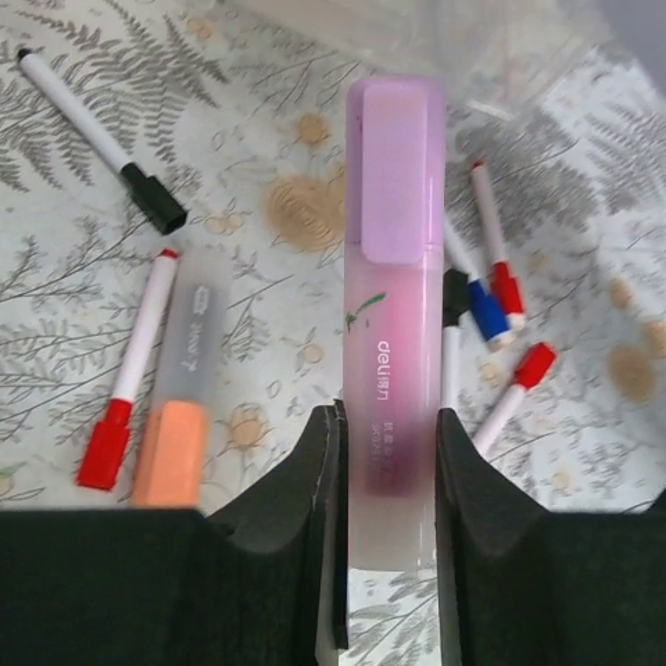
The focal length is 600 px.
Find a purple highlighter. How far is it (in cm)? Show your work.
Location: (397, 103)
Endpoints: (389, 569), (396, 77)
Span in pixels = sqrt((396 - 389)**2 + (569 - 77)**2) = 492 px
Physical span ~ 11.5 cm
Distance from the camera = focal length * physical span / span in pixels = 600 * 11.5 / 492 = 14.0 cm
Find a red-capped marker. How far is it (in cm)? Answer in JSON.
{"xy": [111, 430], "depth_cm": 22.2}
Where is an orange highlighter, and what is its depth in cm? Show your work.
Location: (172, 451)
Endpoints: (155, 375), (216, 384)
Span in pixels = sqrt((216 - 155)**2 + (384 - 375)**2) = 62 px
Physical span ~ 2.4 cm
Distance from the camera = focal length * physical span / span in pixels = 600 * 2.4 / 62 = 23.2 cm
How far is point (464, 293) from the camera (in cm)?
32.2
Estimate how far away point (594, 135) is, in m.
0.451
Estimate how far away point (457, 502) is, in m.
0.086
